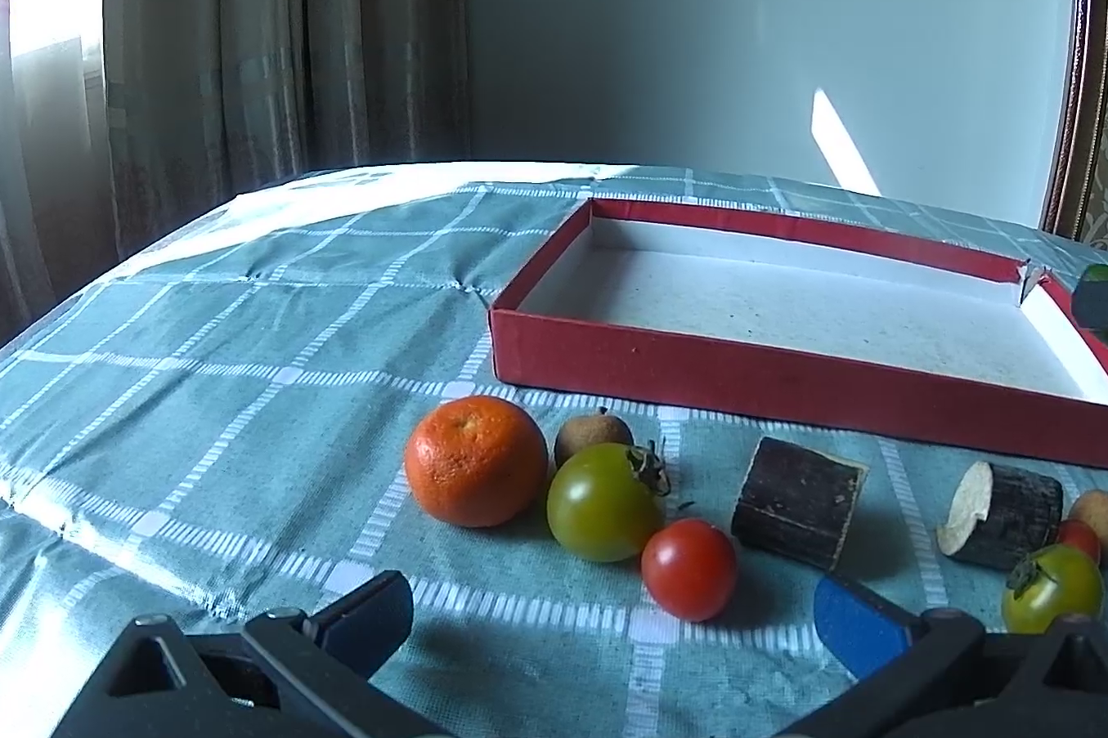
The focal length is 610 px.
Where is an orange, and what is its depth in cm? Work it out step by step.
Position in the image: (474, 458)
Edge pixels: (407, 480), (546, 444)
Span in the image = √((546 - 407)² + (480 - 444)²) = 144 px
Real span ≈ 4.4 cm
Depth = focal length × real span / span in the image = 610 × 4.4 / 144 = 18.6 cm
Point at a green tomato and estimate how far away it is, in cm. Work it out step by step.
Position in the image: (601, 506)
Edge pixels: (602, 562), (609, 442)
Span in the image = √((609 - 602)² + (562 - 442)²) = 120 px
Real span ≈ 3.3 cm
Depth = focal length × real span / span in the image = 610 × 3.3 / 120 = 16.8 cm
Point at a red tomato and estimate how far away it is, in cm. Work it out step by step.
Position in the image: (688, 561)
Edge pixels: (648, 541), (730, 596)
Span in the image = √((730 - 648)² + (596 - 541)²) = 99 px
Real span ≈ 2.6 cm
Depth = focal length × real span / span in the image = 610 × 2.6 / 99 = 16.0 cm
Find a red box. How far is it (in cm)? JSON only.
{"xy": [665, 303], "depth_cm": 31.9}
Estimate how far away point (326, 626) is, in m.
0.10
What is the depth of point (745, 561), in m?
0.18
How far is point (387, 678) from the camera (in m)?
0.14
